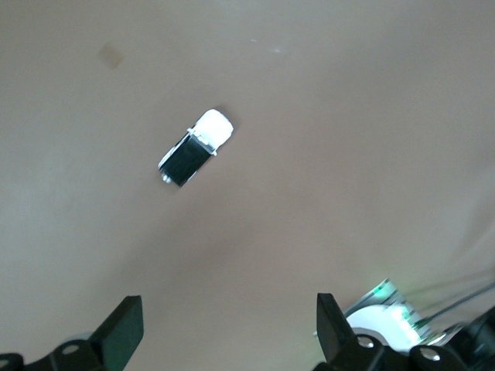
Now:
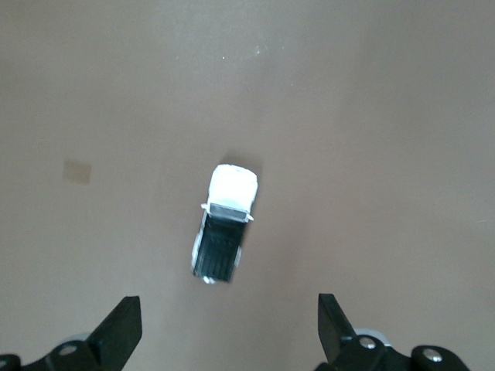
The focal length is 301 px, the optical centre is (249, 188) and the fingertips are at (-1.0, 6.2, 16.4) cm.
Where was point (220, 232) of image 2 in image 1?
[192, 152]
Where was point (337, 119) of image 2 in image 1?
[302, 122]
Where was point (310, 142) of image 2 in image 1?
[278, 127]
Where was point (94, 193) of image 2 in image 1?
[114, 78]
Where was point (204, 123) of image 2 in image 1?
[218, 75]
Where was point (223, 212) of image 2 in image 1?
[200, 140]
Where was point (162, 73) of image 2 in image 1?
[208, 25]
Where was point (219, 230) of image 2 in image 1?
[191, 150]
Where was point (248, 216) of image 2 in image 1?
[214, 151]
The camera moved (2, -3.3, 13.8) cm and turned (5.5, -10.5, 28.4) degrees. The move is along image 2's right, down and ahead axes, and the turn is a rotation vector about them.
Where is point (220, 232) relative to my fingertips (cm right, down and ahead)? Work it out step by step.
Same point in image 1: (192, 152)
Lens distortion: small
Corrected for the turn = (192, 152) rotated by (-5.5, 10.5, -28.4) degrees = (243, 198)
Parallax in y = 198 − 232 = -34 px
Pixels from centre = 198 − 188 = 10 px
Depth = (focal length × move down − pixels from centre × move ahead) ÷ parallax = (301 × (-3.3) − 10 × 13.8) ÷ (-34) = (-993.3 − 138) ÷ (-34) = -1131.3 ÷ (-34) = 33.3 cm
Right of the camera = (x − centre x) × depth ÷ focal length = (220 − 249) × 33.3 ÷ 301 = -3.2 cm
Down from the camera = (y − centre y) × depth ÷ focal length = (232 − 188) × 33.3 ÷ 301 = 4.9 cm
From the fingertips = (right, down, depth) − fingertips = (-3.2, 4.9, 33.3) − (-1.0, 6.2, 16.4) = (-2.2, -1.3, 16.9) cm
Would the fingertips close on that exact spot? no
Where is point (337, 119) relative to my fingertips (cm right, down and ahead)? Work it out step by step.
Same point in image 1: (302, 122)
Lens distortion: small, but there's too little parallax to triangulate reliably
Depth by eye ≈ 35.4 cm
Right of the camera = (x − centre x) × depth ÷ focal length = (337 − 249) × 35.4 ÷ 301 = 10.3 cm
Down from the camera = (y − centre y) × depth ÷ focal length = (119 − 188) × 35.4 ÷ 301 = -8.1 cm
From the fingertips = (right, down, depth) − fingertips = (10.3, -8.1, 35.4) − (-1.0, 6.2, 16.4) = (11.3, -14.3, 19.0) cm
Would the fingertips close on that exact spot? no
